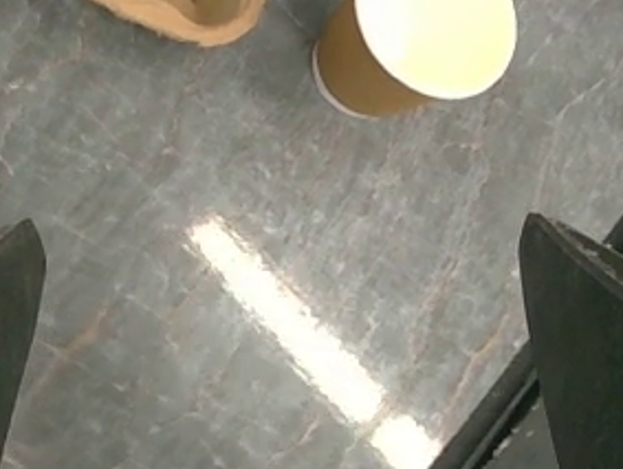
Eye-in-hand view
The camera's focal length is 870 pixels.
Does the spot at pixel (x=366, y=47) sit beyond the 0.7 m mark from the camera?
No.
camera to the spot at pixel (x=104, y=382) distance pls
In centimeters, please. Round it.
It's about 43 cm away.
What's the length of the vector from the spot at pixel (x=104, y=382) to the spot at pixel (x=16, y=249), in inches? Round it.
Looks like 12 in.
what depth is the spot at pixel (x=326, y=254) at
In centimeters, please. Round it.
Somewhere near 48 cm.
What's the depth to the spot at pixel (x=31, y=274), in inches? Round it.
The depth is 6 in.
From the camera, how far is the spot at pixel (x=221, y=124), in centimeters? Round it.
47 cm, roughly.
